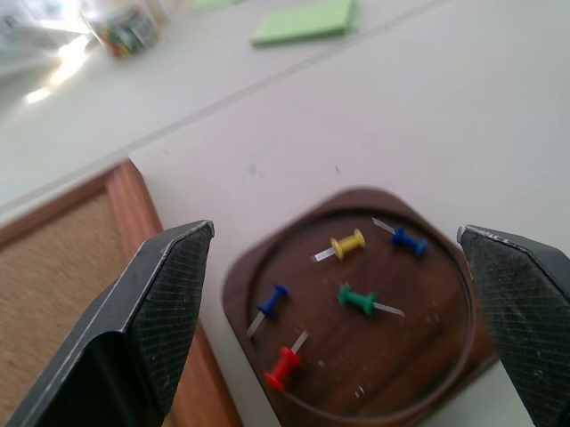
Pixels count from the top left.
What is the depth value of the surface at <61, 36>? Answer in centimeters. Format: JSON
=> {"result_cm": 38}
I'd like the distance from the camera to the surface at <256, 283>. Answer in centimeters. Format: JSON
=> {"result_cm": 15}
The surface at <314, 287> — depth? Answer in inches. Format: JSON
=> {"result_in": 6}
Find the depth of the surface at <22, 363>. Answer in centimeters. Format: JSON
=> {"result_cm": 15}
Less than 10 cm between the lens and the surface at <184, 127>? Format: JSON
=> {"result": false}
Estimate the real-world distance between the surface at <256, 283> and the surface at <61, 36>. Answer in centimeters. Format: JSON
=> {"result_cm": 40}
